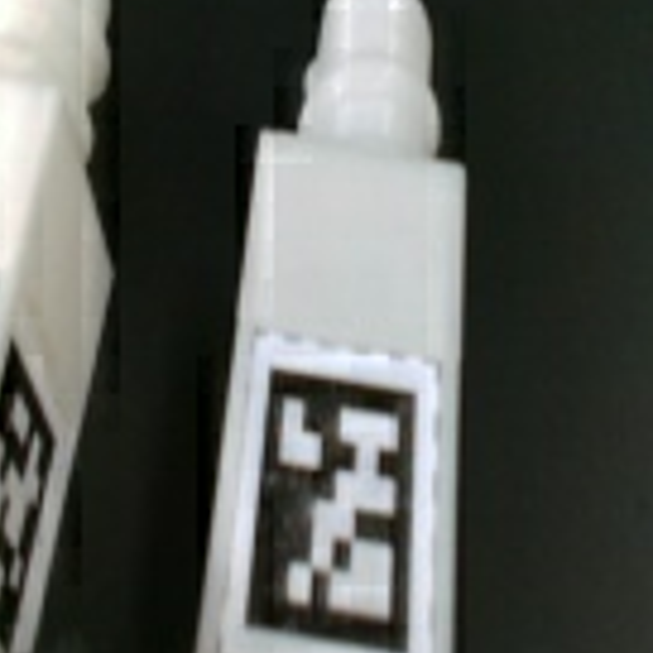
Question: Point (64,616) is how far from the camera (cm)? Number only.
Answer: 12.2

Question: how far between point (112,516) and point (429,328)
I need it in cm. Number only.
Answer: 5.8

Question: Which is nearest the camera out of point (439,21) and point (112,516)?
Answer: point (112,516)

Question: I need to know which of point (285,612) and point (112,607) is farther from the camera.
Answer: point (112,607)

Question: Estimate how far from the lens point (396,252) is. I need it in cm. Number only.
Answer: 10.4

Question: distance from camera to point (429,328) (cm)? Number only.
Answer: 10.0

